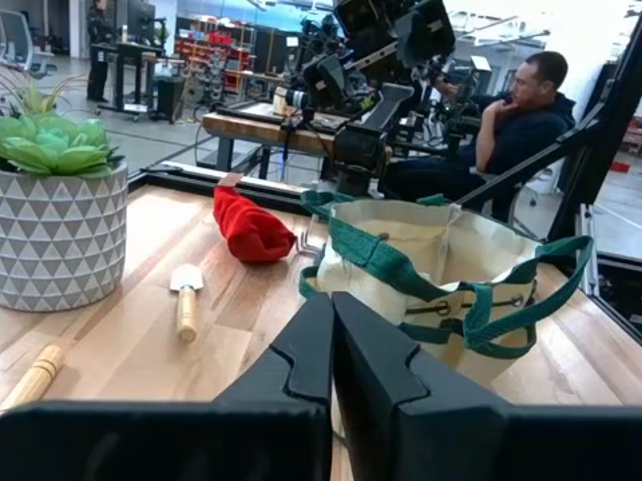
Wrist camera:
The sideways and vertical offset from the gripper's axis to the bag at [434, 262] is 9.8 cm right and 6.8 cm down.
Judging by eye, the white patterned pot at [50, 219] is 36.1 cm from the camera.
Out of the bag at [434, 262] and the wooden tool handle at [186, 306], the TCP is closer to the bag.
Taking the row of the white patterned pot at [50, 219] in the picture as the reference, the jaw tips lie below it.
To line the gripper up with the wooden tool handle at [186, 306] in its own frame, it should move 10.7 cm left and 13.9 cm down.
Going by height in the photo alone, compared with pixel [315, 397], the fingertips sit higher.
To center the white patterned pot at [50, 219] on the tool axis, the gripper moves 21.2 cm left and 4.9 cm down.
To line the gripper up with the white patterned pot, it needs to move 21.2 cm left.
